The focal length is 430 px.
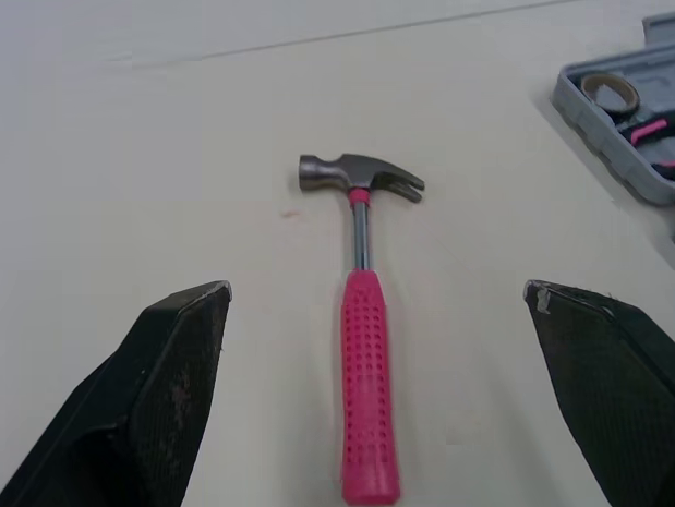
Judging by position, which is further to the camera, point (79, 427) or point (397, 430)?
point (397, 430)

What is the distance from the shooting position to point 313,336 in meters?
0.22

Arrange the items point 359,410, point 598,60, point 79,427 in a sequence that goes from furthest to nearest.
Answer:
point 598,60 > point 359,410 > point 79,427

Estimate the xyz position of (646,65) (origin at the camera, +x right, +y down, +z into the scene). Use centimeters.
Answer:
(22.5, -13.7, 30.7)

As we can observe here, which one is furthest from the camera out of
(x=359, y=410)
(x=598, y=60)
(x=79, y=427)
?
(x=598, y=60)

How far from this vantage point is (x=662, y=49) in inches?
12.11

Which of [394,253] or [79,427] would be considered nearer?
[79,427]

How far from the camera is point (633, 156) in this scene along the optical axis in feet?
0.81

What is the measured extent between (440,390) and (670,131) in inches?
8.97

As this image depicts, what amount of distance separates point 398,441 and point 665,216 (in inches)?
8.09

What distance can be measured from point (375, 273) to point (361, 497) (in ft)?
0.33

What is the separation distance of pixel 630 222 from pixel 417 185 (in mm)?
130

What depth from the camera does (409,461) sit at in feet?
0.61

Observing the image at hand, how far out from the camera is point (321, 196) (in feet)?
0.86

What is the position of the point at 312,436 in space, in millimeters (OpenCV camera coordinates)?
(-11, 82, 191)

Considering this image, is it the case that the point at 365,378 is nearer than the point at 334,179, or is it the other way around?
the point at 365,378

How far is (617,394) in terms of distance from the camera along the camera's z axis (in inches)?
2.70

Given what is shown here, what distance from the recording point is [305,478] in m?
0.18

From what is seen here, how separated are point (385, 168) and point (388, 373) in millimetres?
115

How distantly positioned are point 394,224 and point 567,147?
13.6 centimetres

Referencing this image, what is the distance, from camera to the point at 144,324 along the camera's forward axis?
0.231ft

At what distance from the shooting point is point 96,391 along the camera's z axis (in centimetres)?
5.9

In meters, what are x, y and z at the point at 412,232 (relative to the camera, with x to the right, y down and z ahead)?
(0.044, -0.012, 0.251)
